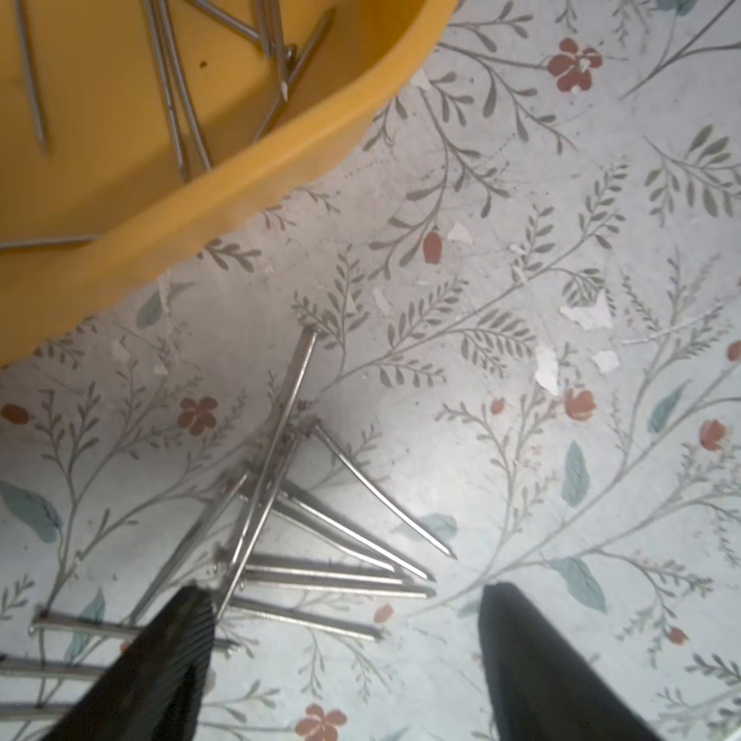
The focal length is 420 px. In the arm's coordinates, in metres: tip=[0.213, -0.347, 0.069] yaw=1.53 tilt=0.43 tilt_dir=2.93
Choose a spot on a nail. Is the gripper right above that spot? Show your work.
Nail: pixel (323, 436)
Where the gripper would land: (329, 510)
Error right in the picture ≈ -0.002 m
Error up in the picture ≈ 0.026 m
Picture right, in the arm's axes = (cos(yaw), sin(yaw)) = (cos(1.53), sin(1.53)) = (0.041, 0.999)
Picture up, in the arm's axes = (-sin(yaw), cos(yaw)) = (-0.999, 0.041)
Move = error right × picture right + error up × picture up = -0.002 × (0.041, 0.999) + 0.026 × (-0.999, 0.041) = (-0.026, -0.001) m
Goal = tip + move = (0.213, -0.347) + (-0.026, -0.001) = (0.187, -0.348) m
Distance to move = √((-0.026)² + (-0.001)²) = 0.026 m
Lined up (within 0.02 m)? 0.026 ≥ 0.02, so no
